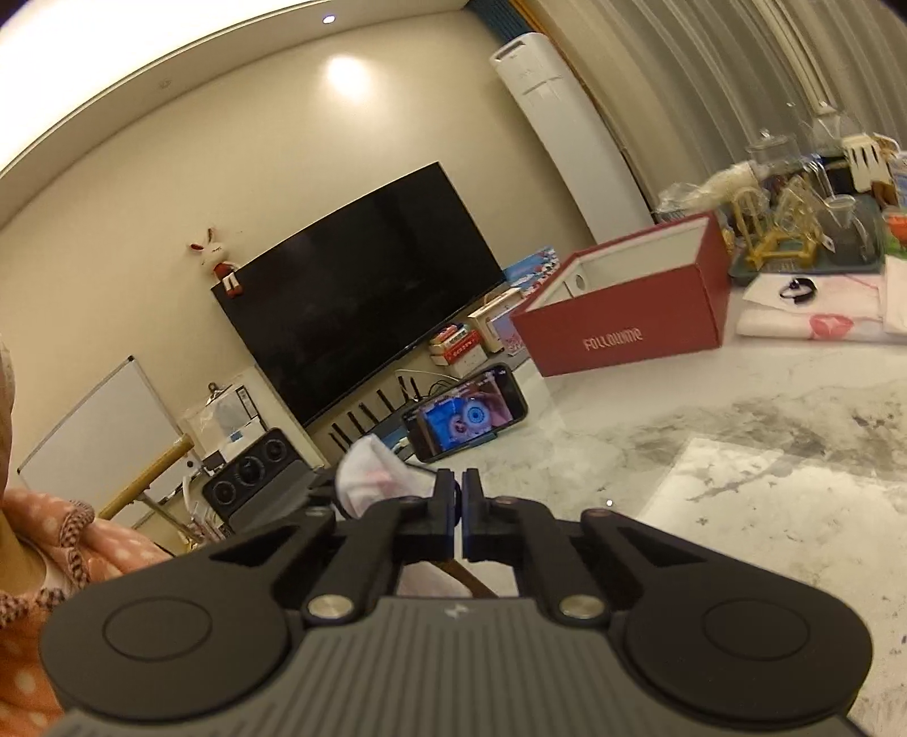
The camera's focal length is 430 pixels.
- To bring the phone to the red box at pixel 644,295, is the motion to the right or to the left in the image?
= right
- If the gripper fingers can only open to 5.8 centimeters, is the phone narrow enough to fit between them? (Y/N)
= N
